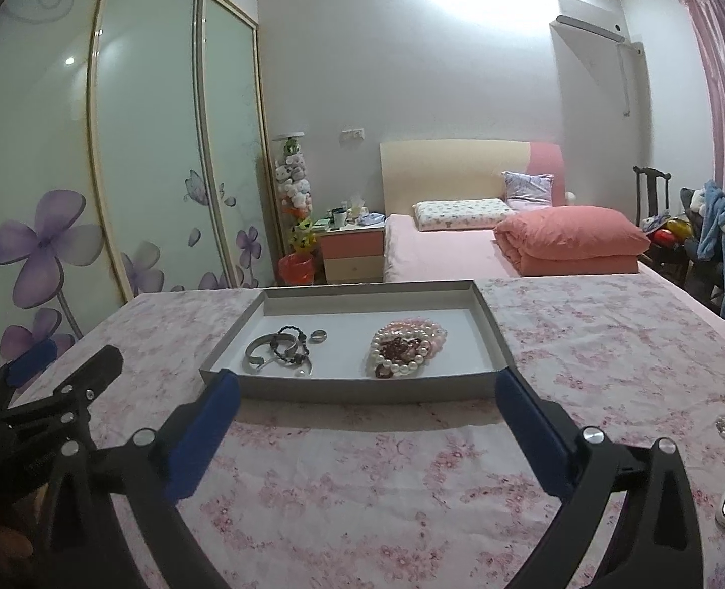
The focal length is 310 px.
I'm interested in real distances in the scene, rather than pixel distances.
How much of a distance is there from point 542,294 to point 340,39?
2.46 metres

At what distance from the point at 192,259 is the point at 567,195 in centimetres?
271.4

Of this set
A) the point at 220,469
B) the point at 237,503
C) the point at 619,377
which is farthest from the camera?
the point at 619,377

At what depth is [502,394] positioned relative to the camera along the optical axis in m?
0.10

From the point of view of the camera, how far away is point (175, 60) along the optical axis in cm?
101.4

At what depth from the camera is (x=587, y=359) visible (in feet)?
0.95

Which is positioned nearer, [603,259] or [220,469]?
[220,469]

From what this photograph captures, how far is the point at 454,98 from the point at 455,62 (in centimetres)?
32.7

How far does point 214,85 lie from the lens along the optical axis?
139.1 centimetres

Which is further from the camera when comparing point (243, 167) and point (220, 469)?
point (243, 167)

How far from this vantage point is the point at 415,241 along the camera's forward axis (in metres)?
1.74

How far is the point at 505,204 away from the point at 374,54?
60.66 inches

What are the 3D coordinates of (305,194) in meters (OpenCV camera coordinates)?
(-0.427, -0.751, 2.214)

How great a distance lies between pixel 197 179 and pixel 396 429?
163.3 centimetres

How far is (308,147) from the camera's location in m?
2.21

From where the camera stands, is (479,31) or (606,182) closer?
(479,31)

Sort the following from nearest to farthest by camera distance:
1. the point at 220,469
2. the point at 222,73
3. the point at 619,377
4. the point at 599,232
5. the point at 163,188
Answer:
the point at 220,469 < the point at 619,377 < the point at 599,232 < the point at 163,188 < the point at 222,73

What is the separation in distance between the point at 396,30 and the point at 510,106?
1081mm

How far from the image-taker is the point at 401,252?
5.277ft

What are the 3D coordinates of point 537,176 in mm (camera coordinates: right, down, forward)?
(1347, -898, 1980)

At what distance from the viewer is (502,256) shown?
144.0 centimetres

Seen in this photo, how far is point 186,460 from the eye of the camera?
0.07 meters

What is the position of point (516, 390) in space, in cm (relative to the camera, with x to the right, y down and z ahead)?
(5.3, 3.4, 9.4)
